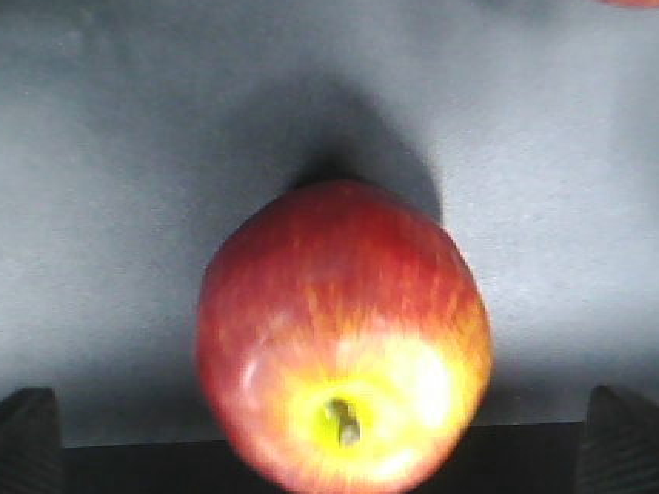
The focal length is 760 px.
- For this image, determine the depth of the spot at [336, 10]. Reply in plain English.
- Looking through the camera, the spot at [336, 10] is about 0.219m away.
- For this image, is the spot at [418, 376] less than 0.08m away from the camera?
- no
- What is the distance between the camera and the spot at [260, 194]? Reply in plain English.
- The distance between the camera and the spot at [260, 194] comes out to 0.240m.
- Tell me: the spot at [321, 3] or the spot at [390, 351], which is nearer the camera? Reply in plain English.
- Looking at the spot at [321, 3] and the spot at [390, 351], what sits nearer the lens is the spot at [390, 351].
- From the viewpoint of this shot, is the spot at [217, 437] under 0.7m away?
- yes
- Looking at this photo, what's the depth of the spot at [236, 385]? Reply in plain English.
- Relative to the camera, the spot at [236, 385] sits at a depth of 0.170m.
